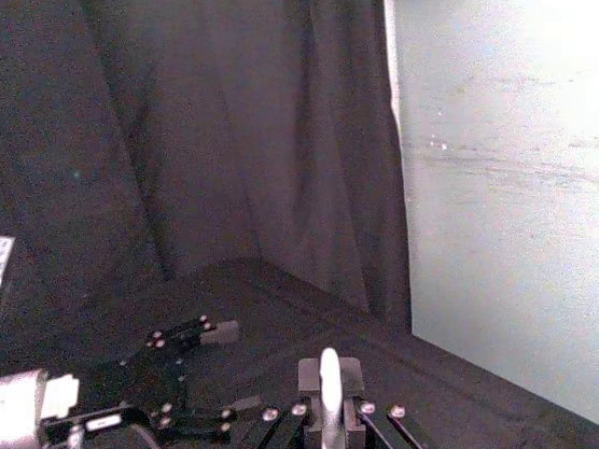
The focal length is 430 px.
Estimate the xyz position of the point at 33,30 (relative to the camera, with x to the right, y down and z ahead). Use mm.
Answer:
(-380, -278, 594)

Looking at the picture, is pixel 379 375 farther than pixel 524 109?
No

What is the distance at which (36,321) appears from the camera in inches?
27.55

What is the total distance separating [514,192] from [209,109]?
21.22 inches

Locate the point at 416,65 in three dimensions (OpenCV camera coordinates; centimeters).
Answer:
(21.5, -29.3, 76.8)

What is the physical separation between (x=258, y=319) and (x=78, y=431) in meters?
0.341

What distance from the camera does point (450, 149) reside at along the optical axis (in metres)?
0.763

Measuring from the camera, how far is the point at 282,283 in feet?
2.396

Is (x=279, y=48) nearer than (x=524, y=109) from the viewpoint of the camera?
No

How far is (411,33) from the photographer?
2.480ft

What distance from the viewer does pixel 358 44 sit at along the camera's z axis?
77.0 cm

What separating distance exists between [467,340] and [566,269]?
27.3 cm

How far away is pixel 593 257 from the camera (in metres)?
0.628

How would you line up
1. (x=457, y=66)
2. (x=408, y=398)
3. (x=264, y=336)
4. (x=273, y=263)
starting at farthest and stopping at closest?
(x=273, y=263) > (x=457, y=66) > (x=264, y=336) > (x=408, y=398)

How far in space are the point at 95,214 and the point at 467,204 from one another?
65.1cm

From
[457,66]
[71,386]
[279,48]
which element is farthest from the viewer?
[279,48]

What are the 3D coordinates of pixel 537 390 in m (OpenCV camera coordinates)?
(0.431, 0.301, 0.772)

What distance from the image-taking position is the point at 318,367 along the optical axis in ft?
0.490

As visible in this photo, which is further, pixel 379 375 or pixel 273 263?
pixel 273 263

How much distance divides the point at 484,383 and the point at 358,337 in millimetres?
160

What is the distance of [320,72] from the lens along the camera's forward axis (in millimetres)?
787

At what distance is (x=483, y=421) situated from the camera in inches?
15.78

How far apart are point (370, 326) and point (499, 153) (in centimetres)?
36.8
